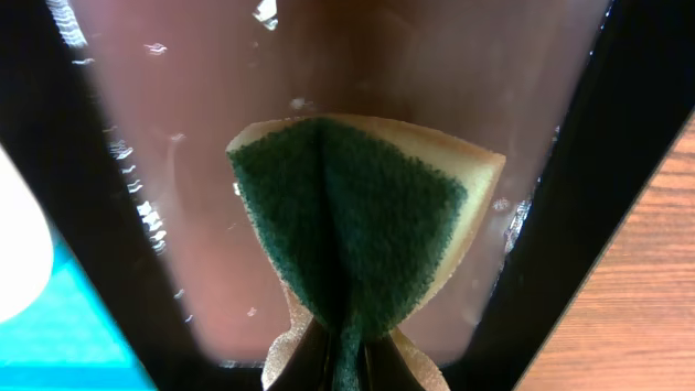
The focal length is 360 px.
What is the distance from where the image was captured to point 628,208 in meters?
0.111

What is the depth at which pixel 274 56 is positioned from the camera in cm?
12.0

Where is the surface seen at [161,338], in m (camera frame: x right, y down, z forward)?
(-0.098, 0.076, 0.187)

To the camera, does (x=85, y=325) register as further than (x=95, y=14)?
Yes

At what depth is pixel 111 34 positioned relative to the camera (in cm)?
11.4

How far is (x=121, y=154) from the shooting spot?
141mm

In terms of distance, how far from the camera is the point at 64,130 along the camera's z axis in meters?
0.117

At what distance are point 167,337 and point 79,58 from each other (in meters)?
0.143

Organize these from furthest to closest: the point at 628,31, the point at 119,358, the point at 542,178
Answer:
1. the point at 119,358
2. the point at 542,178
3. the point at 628,31

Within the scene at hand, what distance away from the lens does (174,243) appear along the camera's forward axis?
0.172m

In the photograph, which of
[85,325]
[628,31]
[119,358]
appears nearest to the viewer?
[628,31]

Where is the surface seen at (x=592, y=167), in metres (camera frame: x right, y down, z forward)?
(0.086, -0.010, 0.125)

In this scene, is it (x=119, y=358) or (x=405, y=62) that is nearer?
(x=405, y=62)

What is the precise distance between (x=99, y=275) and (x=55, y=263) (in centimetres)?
6.8

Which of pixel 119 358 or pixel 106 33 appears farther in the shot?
pixel 119 358

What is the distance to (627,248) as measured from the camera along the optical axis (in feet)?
0.597

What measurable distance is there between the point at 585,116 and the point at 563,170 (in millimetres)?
22

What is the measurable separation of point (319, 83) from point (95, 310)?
192 millimetres

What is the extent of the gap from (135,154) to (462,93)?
129 mm

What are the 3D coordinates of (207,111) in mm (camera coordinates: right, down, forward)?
(-52, -31, 131)

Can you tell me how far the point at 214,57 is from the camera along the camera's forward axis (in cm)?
12.0

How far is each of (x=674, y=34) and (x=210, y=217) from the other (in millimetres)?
173

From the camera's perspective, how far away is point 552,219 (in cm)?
14.7
